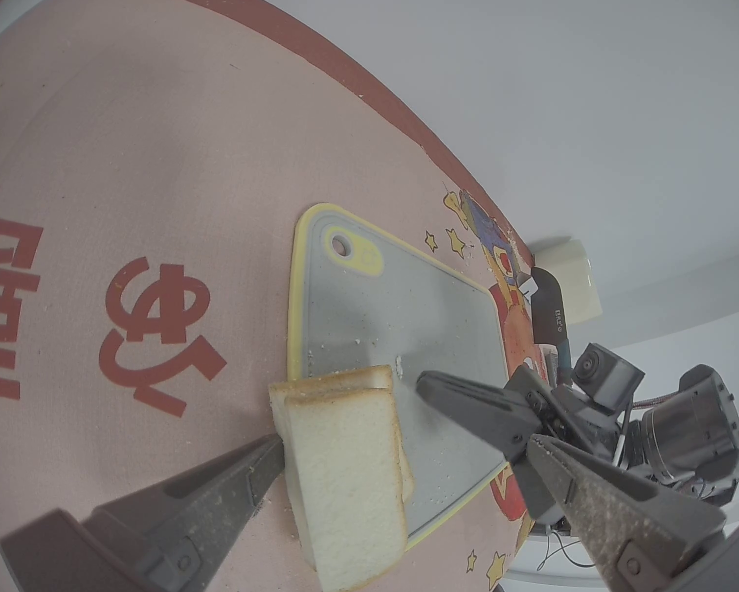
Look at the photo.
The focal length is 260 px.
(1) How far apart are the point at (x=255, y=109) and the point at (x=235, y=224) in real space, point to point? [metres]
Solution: 0.091 metres or so.
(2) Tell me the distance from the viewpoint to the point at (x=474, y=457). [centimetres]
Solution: It's roughly 16.8 centimetres from the lens.
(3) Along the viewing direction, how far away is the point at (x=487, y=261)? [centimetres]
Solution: 34.0 centimetres.
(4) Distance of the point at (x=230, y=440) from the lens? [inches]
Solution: Roughly 3.1 inches from the viewpoint.
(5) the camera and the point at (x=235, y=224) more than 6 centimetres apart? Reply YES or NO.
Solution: YES
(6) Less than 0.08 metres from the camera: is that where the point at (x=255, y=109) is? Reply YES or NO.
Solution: NO
